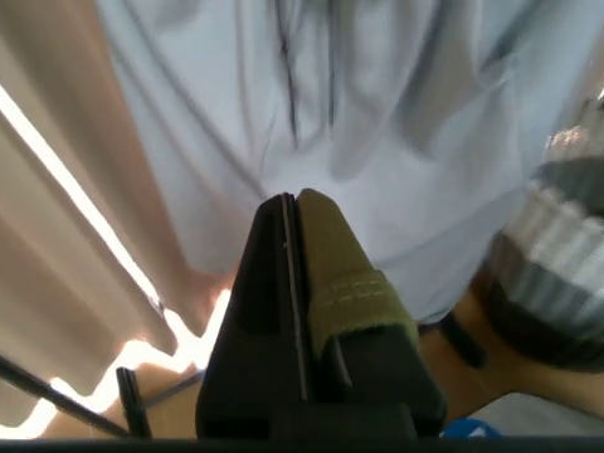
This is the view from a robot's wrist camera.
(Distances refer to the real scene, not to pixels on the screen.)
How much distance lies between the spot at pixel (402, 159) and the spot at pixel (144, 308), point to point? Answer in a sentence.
The spot at pixel (402, 159) and the spot at pixel (144, 308) sit about 62.4cm from each other.
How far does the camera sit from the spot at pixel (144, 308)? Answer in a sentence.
In this image, the depth of the spot at pixel (144, 308) is roughly 83.8cm.
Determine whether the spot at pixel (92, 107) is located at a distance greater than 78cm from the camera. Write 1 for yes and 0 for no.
0
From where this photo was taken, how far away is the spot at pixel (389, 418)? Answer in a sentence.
The z-distance from the camera to the spot at pixel (389, 418) is 6.3cm.
